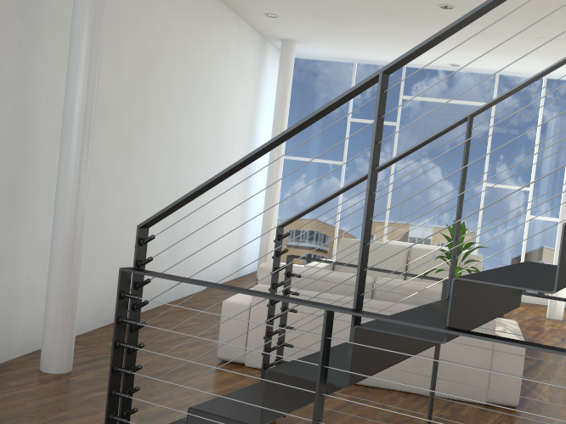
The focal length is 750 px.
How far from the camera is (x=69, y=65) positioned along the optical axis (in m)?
3.54

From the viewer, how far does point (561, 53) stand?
656 cm

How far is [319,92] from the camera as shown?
8.49 metres

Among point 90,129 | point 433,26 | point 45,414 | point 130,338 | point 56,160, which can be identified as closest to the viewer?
point 130,338

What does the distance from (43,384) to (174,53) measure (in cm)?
271

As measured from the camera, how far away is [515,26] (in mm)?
5803

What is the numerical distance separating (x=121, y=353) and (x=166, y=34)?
3304mm

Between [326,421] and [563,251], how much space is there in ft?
5.85

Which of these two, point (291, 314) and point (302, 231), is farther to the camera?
point (302, 231)

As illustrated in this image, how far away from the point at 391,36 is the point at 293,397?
5.06m

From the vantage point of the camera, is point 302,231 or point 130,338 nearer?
point 130,338

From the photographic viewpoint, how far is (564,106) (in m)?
7.91

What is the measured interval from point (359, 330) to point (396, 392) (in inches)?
78.3

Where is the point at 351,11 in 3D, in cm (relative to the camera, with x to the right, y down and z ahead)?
(54, -158, 596)

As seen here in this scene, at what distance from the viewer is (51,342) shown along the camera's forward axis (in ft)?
11.7

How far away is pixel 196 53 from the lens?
575 centimetres

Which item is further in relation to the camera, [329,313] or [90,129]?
[90,129]

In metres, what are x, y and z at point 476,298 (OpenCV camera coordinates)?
(0.54, 0.24, 2.06)

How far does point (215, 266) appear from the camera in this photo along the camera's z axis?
6.81 metres

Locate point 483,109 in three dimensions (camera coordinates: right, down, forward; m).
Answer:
(0.72, -0.37, 2.69)

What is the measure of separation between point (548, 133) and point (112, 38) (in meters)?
5.21

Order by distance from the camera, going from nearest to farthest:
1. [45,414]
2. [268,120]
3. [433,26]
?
[45,414]
[433,26]
[268,120]

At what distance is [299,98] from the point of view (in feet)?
28.0
